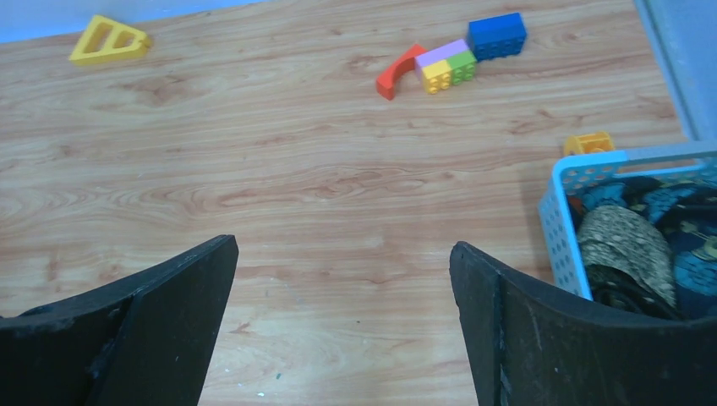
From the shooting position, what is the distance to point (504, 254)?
15.26 inches

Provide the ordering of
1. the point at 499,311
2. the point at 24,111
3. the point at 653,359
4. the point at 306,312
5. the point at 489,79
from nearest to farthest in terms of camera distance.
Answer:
the point at 653,359 < the point at 499,311 < the point at 306,312 < the point at 489,79 < the point at 24,111

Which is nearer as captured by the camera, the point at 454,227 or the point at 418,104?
the point at 454,227

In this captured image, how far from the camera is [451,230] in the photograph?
1.332ft

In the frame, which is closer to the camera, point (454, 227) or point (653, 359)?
point (653, 359)

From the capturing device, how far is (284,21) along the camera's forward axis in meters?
0.561

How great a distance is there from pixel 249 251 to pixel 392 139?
0.735 ft

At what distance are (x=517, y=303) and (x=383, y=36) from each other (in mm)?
505

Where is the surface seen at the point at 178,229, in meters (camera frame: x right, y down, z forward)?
(-0.225, 0.037, 0.462)

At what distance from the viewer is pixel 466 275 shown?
0.410ft

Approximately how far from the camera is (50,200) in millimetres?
512

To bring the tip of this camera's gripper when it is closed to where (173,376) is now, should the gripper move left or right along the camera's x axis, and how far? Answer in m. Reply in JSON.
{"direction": "left", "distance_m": 0.044}

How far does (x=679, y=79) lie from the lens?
1.508 feet

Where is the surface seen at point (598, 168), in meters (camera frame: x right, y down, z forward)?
(0.222, -0.029, 0.328)

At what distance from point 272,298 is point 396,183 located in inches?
7.71

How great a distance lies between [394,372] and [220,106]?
0.419 meters

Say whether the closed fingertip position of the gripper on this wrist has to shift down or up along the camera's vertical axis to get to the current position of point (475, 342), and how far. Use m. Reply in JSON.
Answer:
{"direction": "down", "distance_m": 0.027}

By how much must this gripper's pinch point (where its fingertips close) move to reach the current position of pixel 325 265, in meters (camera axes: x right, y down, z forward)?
(-0.028, 0.055, 0.266)

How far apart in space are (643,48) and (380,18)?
0.342 metres

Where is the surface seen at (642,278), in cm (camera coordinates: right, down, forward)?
(23.5, 6.4, 29.3)

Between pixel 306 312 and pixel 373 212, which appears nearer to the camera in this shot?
pixel 306 312

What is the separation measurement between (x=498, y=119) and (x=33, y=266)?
0.634 metres

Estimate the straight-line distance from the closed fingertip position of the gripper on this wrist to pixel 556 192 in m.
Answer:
0.253

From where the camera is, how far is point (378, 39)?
1.702ft

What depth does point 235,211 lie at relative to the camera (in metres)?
0.458

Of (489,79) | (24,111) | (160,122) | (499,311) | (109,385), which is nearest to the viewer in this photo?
(109,385)

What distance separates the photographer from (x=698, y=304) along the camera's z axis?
0.918 feet
